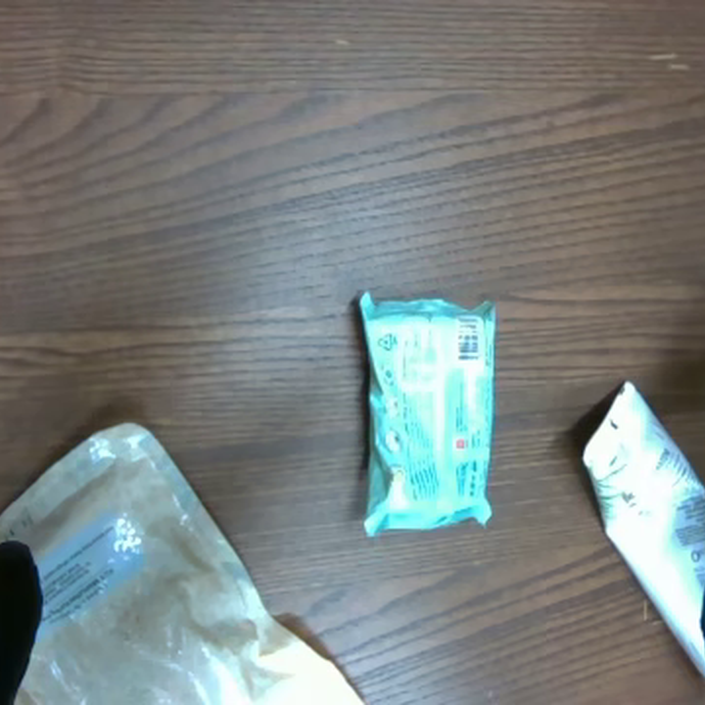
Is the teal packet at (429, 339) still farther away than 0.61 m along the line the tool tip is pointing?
no

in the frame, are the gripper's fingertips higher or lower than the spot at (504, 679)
In the frame, the gripper's fingertips appear higher than the spot at (504, 679).

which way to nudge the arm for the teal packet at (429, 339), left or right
The answer is right.

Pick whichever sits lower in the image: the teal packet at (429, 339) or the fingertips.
The fingertips are lower in the image.

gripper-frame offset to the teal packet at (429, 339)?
Move the gripper 0.037 m to the right, 0.074 m down and 0.245 m forward.

